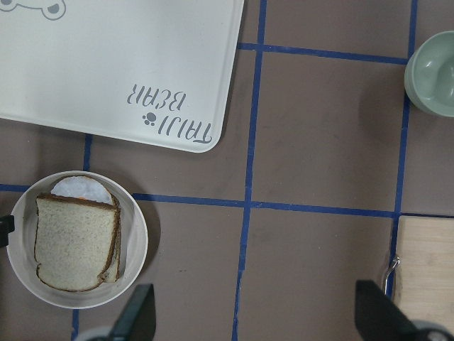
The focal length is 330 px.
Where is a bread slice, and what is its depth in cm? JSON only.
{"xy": [78, 229], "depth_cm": 45.4}
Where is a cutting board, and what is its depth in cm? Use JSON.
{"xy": [424, 273], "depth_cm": 50.4}
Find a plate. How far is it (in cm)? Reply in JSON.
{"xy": [135, 234], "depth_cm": 49.6}
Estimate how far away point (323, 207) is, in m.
0.509
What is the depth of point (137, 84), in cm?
48.8
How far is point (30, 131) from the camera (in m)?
0.486
